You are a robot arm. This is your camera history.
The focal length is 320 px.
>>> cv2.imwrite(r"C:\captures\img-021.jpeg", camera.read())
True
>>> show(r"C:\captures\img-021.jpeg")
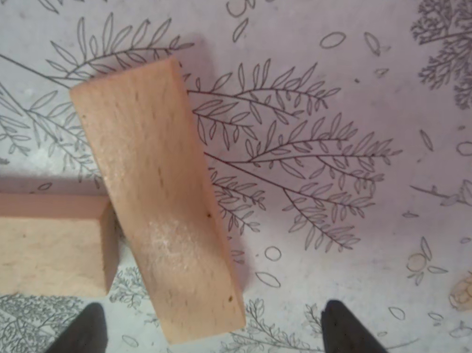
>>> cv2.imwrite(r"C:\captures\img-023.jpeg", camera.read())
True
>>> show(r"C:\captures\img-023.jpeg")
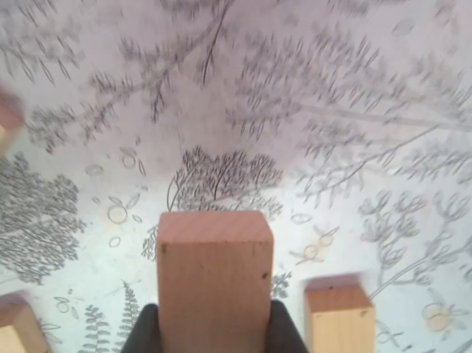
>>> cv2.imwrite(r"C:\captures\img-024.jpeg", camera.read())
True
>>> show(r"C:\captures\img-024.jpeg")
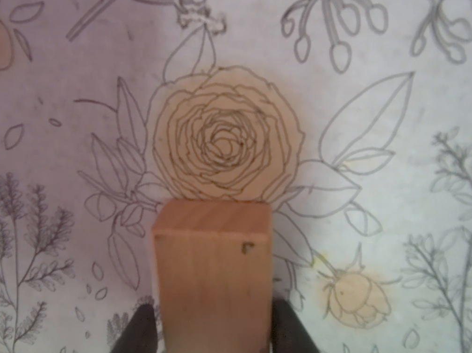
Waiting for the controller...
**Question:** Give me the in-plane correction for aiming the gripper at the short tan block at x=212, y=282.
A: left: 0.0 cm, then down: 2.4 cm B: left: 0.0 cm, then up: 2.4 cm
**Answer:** B

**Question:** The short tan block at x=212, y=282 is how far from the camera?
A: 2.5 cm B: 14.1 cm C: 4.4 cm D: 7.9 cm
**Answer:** D

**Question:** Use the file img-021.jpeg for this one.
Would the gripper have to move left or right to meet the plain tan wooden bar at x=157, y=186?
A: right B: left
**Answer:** B

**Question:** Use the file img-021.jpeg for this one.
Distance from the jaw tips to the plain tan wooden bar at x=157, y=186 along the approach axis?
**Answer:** 1.6 cm

